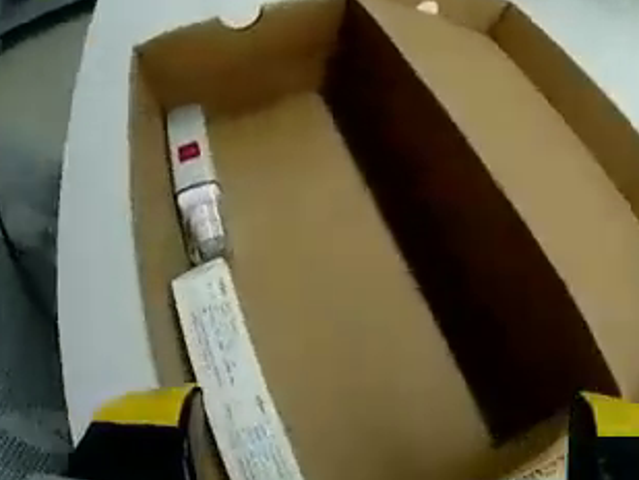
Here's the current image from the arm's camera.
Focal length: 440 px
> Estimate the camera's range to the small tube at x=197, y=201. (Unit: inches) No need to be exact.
10 inches
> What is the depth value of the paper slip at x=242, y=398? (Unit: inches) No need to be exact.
6 inches
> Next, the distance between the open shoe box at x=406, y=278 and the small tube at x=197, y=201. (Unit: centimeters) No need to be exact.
13 centimeters
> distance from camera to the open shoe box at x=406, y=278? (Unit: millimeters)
251 millimeters
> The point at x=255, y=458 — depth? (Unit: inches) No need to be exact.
6 inches
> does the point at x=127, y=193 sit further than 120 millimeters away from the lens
yes
